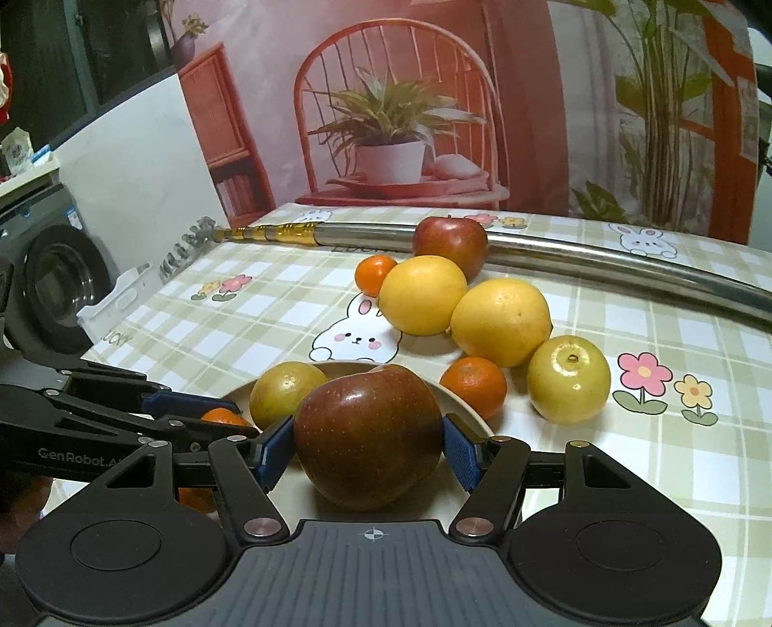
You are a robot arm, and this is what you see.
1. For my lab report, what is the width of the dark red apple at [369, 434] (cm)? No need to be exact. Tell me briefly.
The width of the dark red apple at [369, 434] is 5cm.
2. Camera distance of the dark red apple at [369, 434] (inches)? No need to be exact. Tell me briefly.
The estimated depth of the dark red apple at [369, 434] from the camera is 5in.
